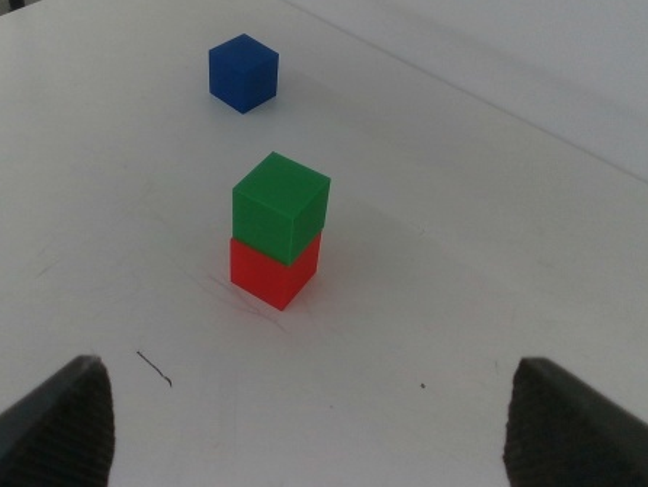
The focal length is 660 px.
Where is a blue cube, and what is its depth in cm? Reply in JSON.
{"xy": [241, 58], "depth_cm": 67.5}
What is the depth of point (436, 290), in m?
0.549
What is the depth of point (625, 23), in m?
0.590
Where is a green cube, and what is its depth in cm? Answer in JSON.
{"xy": [281, 194], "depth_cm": 45.1}
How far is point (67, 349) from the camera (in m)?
0.486
